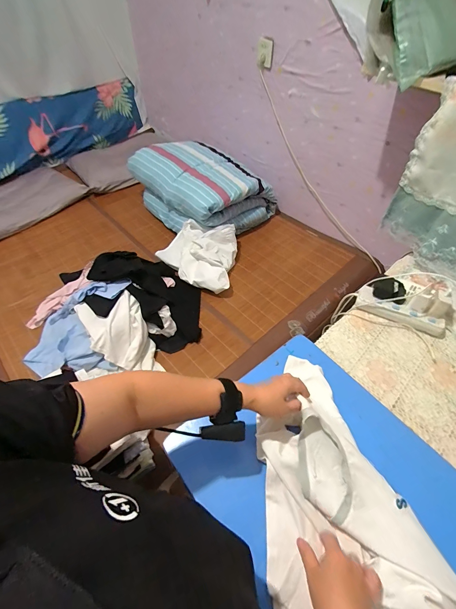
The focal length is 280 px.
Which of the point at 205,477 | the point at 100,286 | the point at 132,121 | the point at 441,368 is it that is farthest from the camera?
the point at 132,121

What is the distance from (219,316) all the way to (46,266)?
83.7 centimetres

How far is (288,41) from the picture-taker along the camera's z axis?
1.168 metres

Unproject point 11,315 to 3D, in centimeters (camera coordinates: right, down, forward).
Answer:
(-88.2, 4.5, 113.4)

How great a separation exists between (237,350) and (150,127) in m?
1.907

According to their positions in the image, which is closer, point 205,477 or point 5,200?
point 205,477

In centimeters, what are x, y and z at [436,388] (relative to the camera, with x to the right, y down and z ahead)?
(47.0, 19.0, 62.8)

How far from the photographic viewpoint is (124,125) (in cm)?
206.5

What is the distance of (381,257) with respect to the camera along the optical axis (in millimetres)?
1351

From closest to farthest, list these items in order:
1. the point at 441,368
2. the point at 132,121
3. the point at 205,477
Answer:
the point at 205,477
the point at 441,368
the point at 132,121

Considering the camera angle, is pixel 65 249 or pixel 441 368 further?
pixel 65 249

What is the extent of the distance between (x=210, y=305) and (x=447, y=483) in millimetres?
913

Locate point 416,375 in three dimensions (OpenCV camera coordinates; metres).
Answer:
(0.438, 0.164, 0.647)

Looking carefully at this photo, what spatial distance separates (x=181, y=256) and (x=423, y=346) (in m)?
0.976

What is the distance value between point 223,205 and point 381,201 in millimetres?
692

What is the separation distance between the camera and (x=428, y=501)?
512mm

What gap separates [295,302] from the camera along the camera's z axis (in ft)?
3.994

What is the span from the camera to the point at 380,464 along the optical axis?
1.808ft

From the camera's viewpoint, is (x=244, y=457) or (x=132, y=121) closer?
(x=244, y=457)

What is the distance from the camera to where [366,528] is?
0.426 metres

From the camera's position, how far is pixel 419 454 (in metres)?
0.552

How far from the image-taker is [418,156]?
2.355ft

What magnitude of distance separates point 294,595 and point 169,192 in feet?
4.719
